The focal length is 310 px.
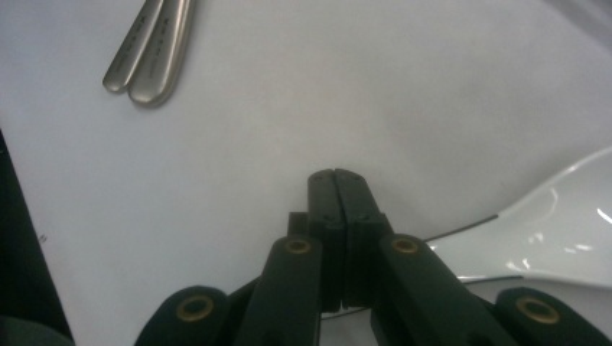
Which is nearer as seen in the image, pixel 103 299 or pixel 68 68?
pixel 103 299

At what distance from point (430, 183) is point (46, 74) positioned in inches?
7.06

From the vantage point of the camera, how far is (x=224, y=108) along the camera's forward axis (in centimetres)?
13.1

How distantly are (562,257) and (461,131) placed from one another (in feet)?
0.171

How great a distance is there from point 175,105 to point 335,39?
0.244 feet

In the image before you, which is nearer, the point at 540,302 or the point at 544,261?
the point at 540,302

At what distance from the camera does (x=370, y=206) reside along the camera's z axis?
0.079m

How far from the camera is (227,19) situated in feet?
0.474

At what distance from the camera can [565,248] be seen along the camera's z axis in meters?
0.082

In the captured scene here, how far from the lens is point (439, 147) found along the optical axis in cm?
11.6

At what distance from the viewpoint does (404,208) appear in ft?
0.365

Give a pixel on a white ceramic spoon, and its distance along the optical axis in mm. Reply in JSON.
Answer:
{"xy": [554, 231], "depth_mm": 84}

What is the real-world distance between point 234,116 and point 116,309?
84mm

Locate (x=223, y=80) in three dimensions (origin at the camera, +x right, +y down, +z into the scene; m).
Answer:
(-0.036, -0.040, 0.135)

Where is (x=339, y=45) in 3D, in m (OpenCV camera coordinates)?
(0.015, -0.055, 0.134)

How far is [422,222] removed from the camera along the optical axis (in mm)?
109

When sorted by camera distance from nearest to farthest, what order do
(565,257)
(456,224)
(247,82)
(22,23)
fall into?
(565,257) → (456,224) → (247,82) → (22,23)

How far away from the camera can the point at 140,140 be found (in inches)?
5.18
